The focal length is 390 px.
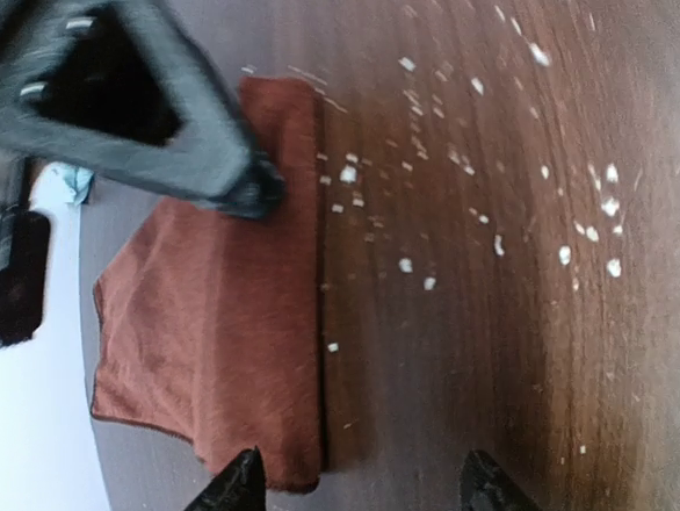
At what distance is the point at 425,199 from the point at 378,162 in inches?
0.90

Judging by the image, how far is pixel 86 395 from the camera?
1.493 ft

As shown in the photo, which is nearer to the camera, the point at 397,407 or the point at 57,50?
the point at 57,50

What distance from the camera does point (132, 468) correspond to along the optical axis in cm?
31.6

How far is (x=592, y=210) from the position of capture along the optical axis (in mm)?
82

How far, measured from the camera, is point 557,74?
0.088 m

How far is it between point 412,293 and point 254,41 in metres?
0.163

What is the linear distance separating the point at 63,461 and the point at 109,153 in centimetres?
56.5

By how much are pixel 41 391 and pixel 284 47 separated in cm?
53.9

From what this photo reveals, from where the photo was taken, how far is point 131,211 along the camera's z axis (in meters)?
0.303

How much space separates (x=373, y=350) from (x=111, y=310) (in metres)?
0.259

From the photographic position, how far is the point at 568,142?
3.41 inches

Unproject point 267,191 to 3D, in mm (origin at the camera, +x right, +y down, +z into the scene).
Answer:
(-25, -22, 132)

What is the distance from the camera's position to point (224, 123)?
8.8cm

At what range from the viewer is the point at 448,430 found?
105mm

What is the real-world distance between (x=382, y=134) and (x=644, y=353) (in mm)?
104

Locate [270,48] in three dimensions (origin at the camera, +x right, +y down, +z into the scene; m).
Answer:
(-0.036, -0.105, 0.178)

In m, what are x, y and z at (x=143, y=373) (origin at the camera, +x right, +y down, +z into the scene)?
(-0.131, 0.076, 0.228)

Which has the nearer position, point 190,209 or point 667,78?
point 667,78

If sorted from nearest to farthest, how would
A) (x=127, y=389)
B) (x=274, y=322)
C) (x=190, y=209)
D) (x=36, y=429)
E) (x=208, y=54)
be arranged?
1. (x=274, y=322)
2. (x=190, y=209)
3. (x=208, y=54)
4. (x=127, y=389)
5. (x=36, y=429)

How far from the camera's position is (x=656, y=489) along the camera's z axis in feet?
0.205

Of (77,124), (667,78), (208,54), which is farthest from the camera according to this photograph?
(208,54)
